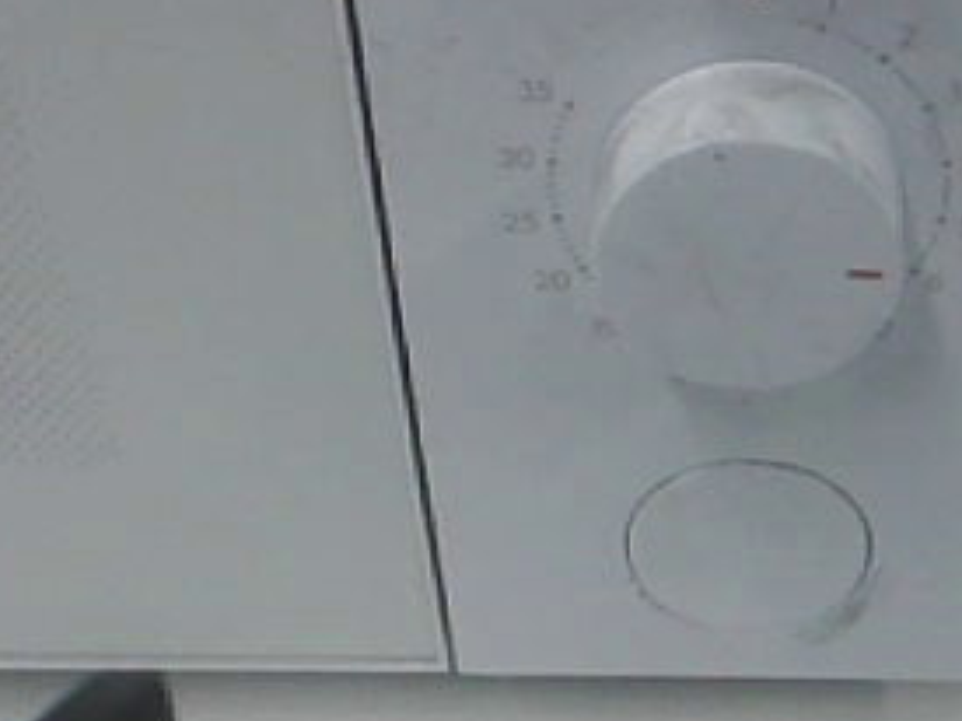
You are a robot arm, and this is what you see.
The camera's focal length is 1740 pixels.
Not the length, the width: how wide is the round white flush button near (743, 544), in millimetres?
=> Close to 35 millimetres.
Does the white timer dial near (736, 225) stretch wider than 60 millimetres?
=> no
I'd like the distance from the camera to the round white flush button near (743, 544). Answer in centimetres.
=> I'd say 25.1 centimetres.
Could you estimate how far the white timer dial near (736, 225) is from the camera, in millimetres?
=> Around 198 millimetres.
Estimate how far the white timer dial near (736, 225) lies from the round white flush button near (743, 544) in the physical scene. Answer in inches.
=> The distance is about 2.7 inches.
